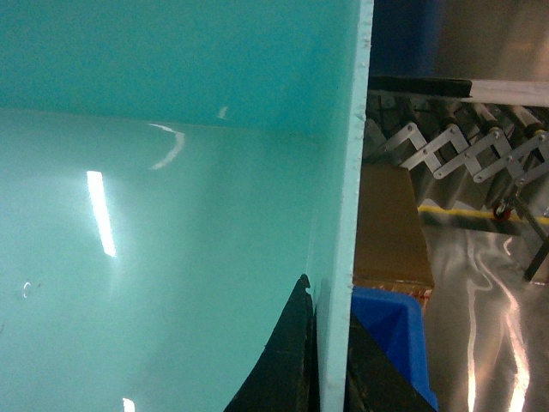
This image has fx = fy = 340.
Q: I'd like the distance from the camera to pixel (x=136, y=166). No need to be exact.
A: 19 cm
Q: From this vantage point, how far off is pixel (x=310, y=354)? No need to be exact.
A: 7 cm
Q: Which has the larger distance to the camera, pixel (x=241, y=201) or pixel (x=329, y=369)?
A: Pixel (x=241, y=201)
Q: How far back from the lens is pixel (x=263, y=126)? No need to be exact.
A: 19 cm
Q: What's the depth of pixel (x=310, y=381) in this frame? No need to be exact.
A: 7 cm
Q: Report the depth value at pixel (x=300, y=210). No need to be exact.
A: 18 cm
